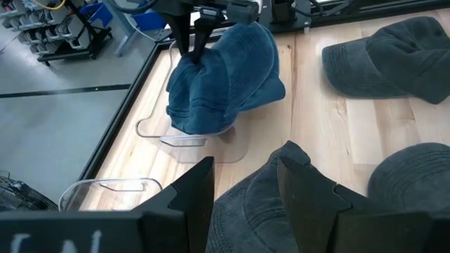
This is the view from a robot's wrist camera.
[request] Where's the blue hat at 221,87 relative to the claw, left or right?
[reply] Left, that's it.
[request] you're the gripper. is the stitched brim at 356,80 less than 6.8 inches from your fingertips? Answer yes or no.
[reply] no
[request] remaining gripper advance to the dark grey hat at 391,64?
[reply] It's 27.9 centimetres.
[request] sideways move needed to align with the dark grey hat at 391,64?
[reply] My estimate is 25.2 centimetres to the right.
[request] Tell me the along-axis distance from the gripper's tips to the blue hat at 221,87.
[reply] 22.9 centimetres or so.
